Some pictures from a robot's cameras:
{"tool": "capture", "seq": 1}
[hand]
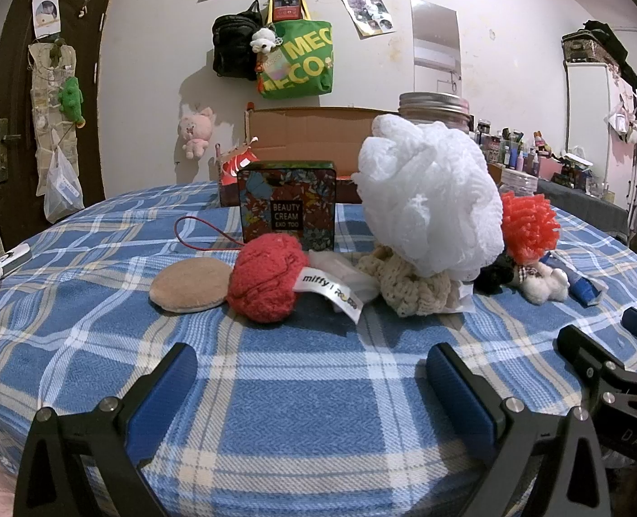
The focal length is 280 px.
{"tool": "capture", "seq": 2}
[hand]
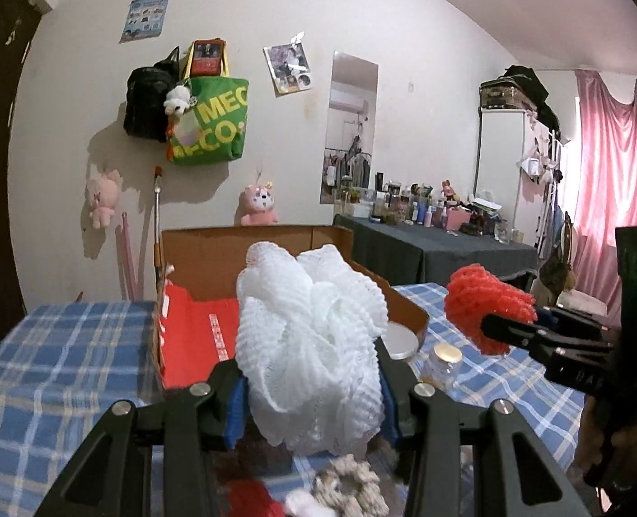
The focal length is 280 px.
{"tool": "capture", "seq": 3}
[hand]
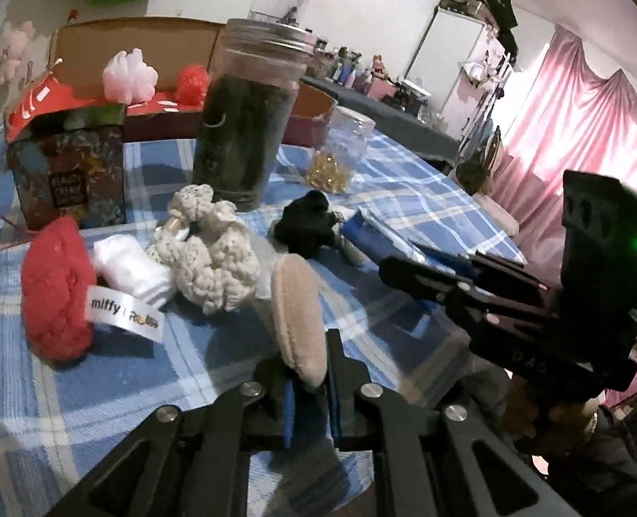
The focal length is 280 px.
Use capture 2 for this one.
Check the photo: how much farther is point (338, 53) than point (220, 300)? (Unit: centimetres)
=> About 72.4cm.
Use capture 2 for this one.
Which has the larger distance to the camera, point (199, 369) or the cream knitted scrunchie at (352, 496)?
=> The farther one is point (199, 369).
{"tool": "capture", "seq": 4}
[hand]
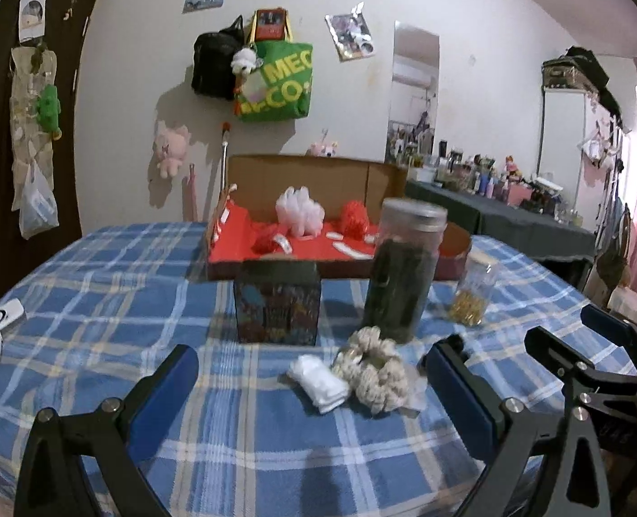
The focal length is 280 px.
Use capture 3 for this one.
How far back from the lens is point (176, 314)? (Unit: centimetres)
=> Roughly 11.1cm.
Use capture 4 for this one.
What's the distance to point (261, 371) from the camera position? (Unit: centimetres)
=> About 20.2cm.
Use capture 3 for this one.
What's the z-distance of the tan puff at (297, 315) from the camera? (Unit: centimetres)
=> Around 8.9cm.
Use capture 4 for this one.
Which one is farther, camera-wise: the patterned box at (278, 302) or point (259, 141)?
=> Point (259, 141) is further.
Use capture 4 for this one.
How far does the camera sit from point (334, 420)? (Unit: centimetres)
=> Depth: 16.6cm.
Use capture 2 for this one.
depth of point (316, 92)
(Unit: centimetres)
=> The camera is 125.5cm from point (316, 92).
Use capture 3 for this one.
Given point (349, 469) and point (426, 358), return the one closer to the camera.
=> Point (349, 469), by the look of it.
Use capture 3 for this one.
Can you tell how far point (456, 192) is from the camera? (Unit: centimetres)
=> I'd estimate 43.5cm.
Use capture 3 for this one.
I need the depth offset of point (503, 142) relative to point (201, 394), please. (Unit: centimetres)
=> 196.2cm, approximately.
